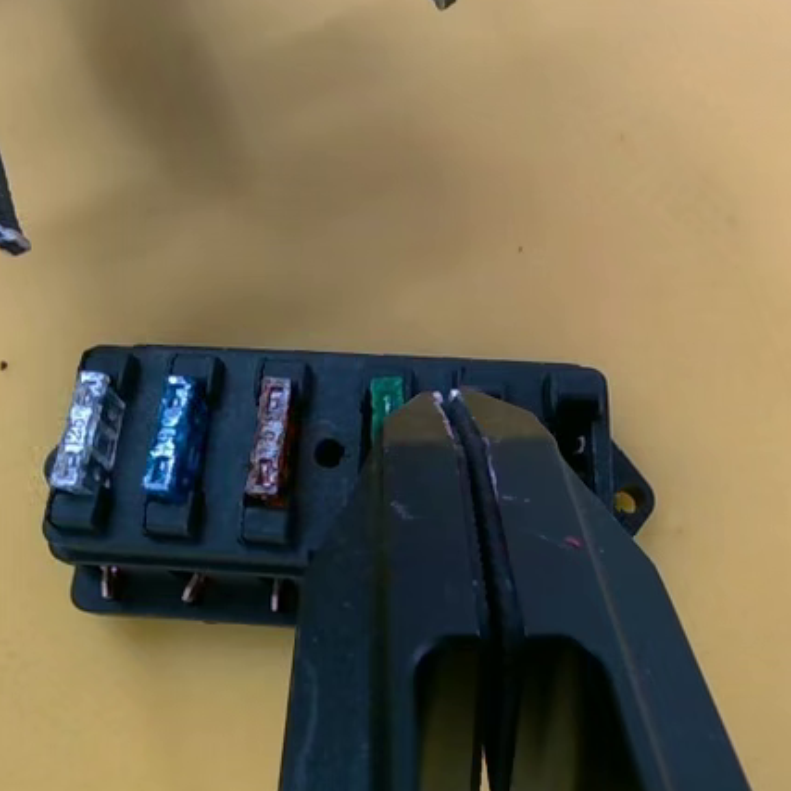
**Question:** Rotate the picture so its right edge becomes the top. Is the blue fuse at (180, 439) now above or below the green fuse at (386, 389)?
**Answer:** below

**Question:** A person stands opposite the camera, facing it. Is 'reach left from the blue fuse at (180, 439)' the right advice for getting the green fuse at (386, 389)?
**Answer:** yes

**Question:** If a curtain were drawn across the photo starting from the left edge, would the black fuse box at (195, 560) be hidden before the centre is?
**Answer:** yes

